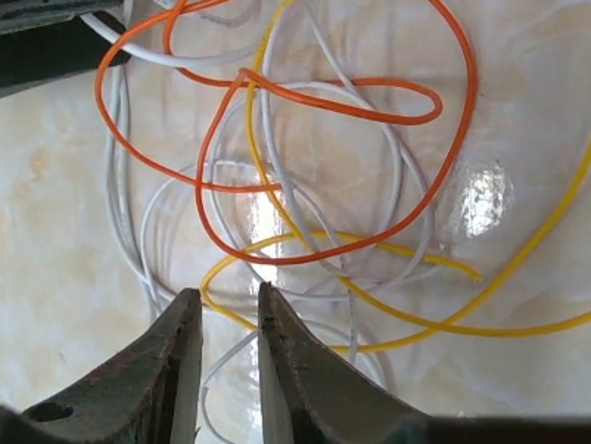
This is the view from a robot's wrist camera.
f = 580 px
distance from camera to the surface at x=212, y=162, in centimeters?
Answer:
roughly 19.4 centimeters
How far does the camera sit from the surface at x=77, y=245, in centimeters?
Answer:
roughly 23.0 centimeters
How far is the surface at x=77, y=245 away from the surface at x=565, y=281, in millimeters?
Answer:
roughly 176 millimeters
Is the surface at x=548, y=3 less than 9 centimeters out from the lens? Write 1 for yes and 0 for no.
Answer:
0
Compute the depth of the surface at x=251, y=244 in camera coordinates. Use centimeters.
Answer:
roughly 18.9 centimeters
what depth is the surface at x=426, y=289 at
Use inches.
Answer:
roughly 6.4 inches
